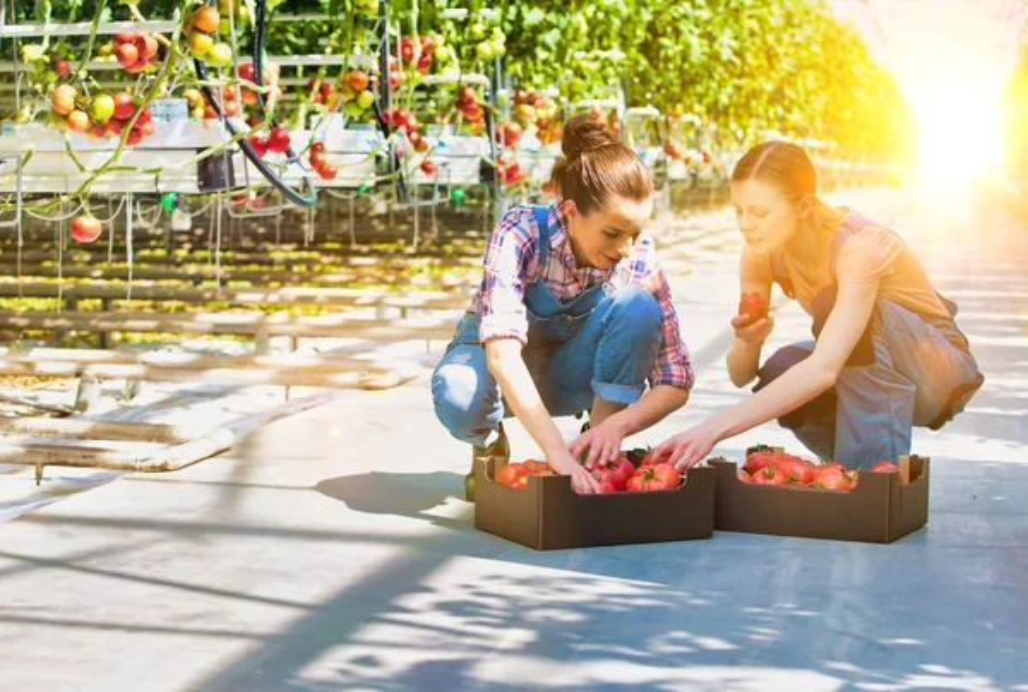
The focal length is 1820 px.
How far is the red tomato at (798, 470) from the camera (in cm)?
431.2
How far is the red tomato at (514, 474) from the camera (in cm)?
419.5
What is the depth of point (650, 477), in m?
4.18
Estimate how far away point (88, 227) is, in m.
5.29
